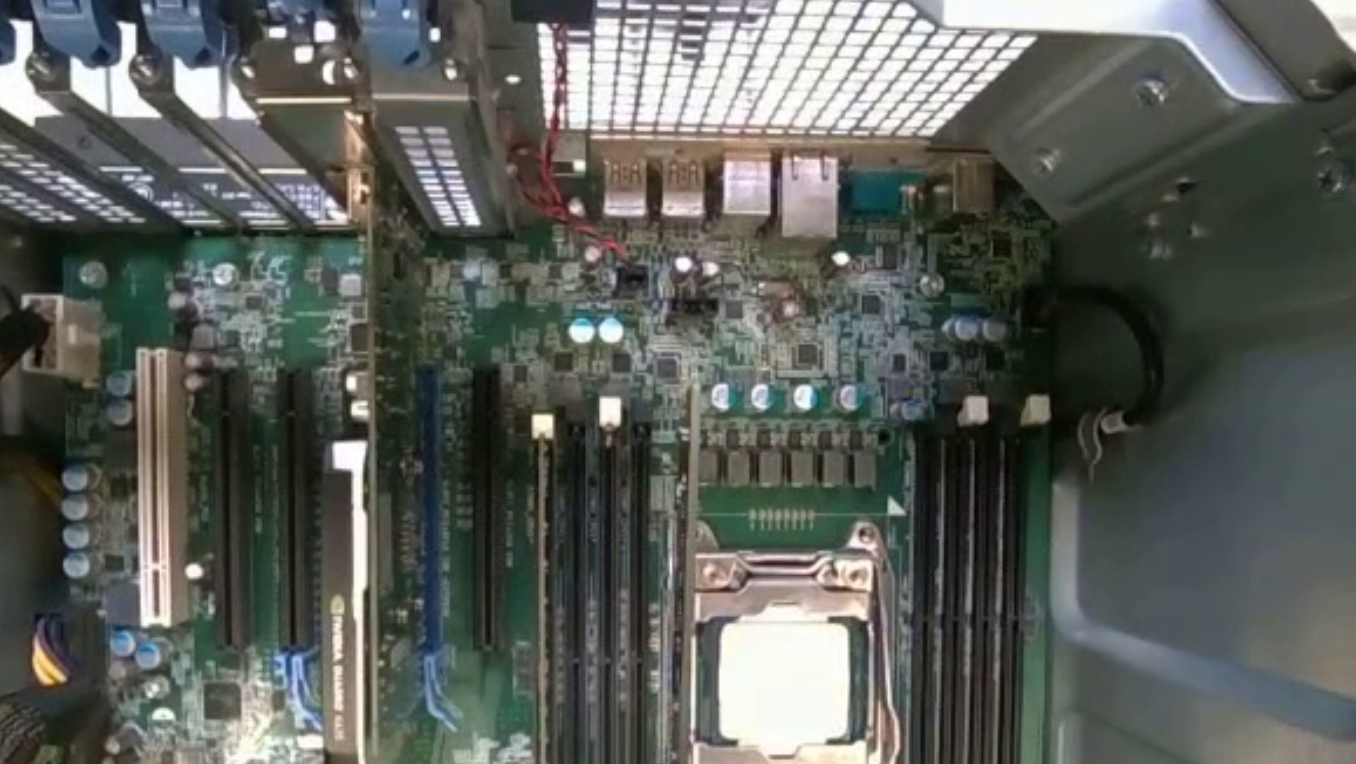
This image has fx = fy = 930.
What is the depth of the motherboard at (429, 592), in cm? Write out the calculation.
Actual size ≈ 31.1 cm
Edge pixels: (94, 607), (1046, 566)
Size in pixels = √((1046 − 94)² + (607 − 566)²) = 953 px
Distance from the camera = focal length × actual size ÷ size in pixels = 930 × 31.1 ÷ 953 = 30.3 cm
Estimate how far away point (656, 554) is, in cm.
30.2
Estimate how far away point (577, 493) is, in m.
0.30
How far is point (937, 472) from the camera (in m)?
0.30
